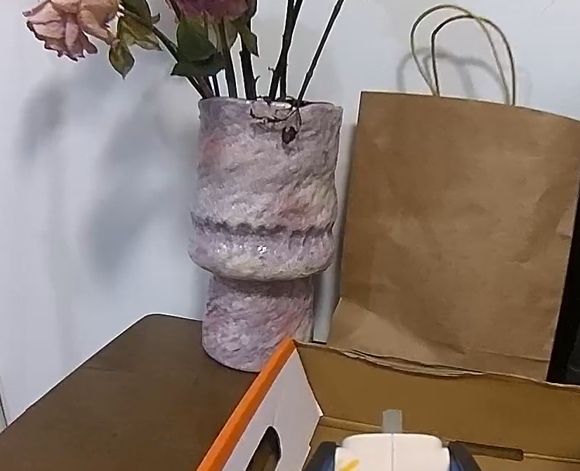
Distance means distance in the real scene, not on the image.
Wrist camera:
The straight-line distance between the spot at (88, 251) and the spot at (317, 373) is 15 inches.
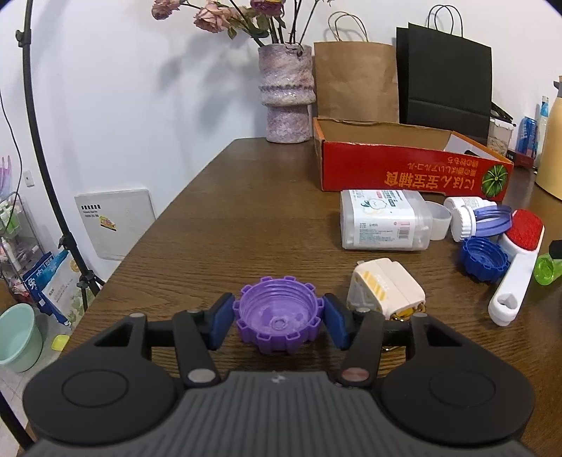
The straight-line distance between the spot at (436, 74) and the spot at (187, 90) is 26 inches.
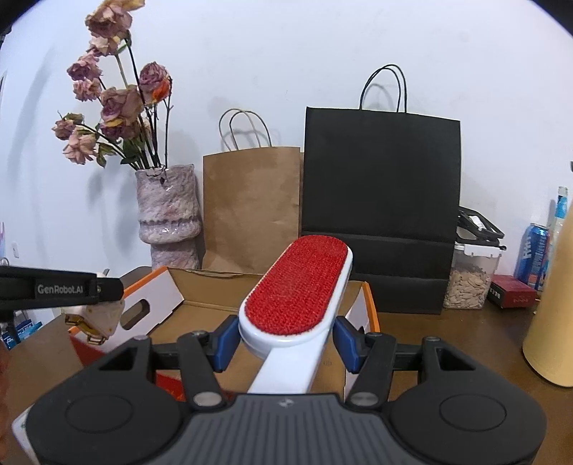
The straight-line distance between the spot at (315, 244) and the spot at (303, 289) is 2 inches.
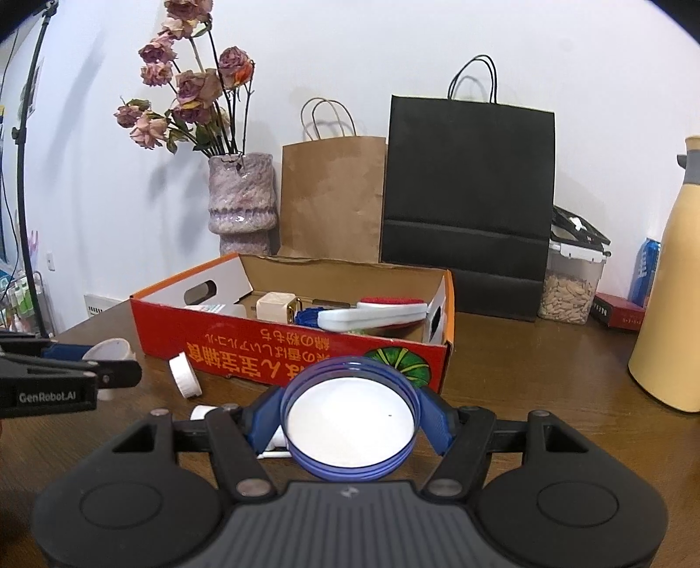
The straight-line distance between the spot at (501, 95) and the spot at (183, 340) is 24 inches.
